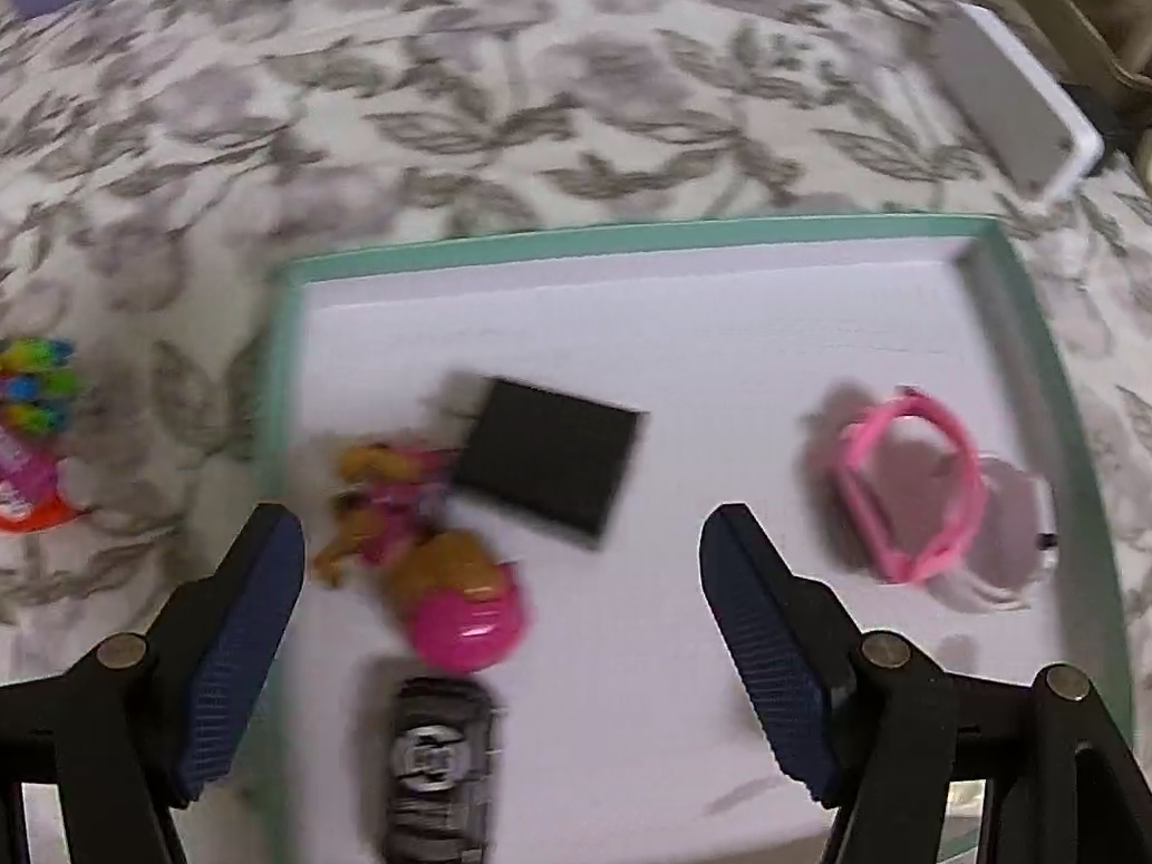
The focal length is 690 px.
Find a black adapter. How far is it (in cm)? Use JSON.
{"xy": [551, 464], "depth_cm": 19.5}
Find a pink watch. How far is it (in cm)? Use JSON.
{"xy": [908, 497], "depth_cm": 20.7}
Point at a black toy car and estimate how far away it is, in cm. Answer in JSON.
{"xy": [439, 782], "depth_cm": 15.5}
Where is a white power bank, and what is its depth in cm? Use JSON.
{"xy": [1014, 107], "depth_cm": 25.9}
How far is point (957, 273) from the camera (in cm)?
24.7
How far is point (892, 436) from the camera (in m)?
0.218
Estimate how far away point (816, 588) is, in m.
0.085
